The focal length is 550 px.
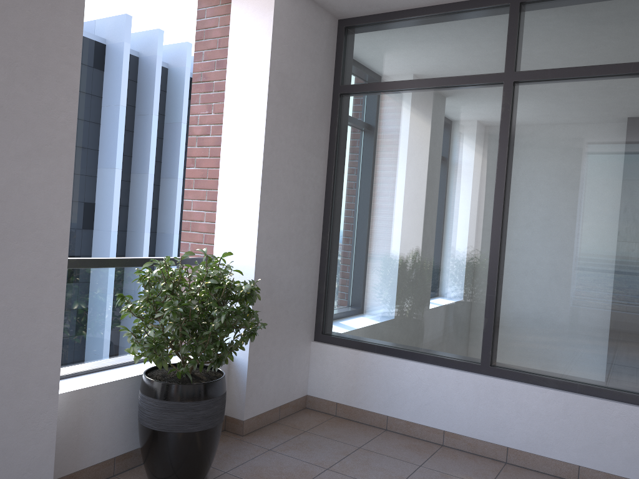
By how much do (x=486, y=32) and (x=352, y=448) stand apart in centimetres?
277

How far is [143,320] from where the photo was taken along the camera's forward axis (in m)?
2.85

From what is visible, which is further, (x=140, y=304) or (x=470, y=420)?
(x=470, y=420)

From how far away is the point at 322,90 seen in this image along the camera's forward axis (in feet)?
13.1

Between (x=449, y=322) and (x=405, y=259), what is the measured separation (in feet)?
1.68

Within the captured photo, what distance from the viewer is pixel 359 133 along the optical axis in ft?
13.2

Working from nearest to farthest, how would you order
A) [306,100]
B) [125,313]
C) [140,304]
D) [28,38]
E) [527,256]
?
[28,38] → [125,313] → [140,304] → [527,256] → [306,100]

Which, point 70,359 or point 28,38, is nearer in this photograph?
point 28,38

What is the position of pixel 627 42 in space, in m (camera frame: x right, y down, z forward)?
(1.75, -1.12, 3.15)

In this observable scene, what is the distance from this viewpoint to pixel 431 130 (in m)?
3.74

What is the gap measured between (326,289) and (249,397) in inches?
39.7

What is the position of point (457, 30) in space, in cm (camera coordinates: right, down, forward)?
(91, -138, 366)

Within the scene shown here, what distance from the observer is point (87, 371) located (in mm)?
2867

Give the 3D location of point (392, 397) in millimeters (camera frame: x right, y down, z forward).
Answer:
(496, 1080, 3777)

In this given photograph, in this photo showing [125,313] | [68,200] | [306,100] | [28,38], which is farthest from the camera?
[306,100]

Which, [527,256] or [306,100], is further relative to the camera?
[306,100]

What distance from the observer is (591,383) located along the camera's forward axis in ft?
10.5

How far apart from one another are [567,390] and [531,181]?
4.15 ft

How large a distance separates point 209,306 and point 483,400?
6.14 feet

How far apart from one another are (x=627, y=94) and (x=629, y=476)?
213 cm

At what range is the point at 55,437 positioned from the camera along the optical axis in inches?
93.1

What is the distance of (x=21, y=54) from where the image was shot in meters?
2.12

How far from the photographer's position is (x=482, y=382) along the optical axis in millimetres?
3469
